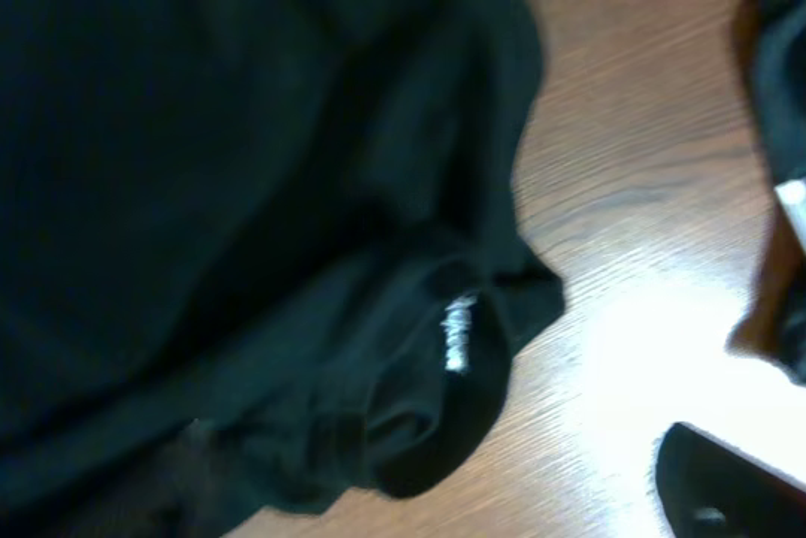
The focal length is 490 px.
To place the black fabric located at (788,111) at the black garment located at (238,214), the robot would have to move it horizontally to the left in the image.
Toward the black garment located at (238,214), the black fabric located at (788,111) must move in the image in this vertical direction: down.
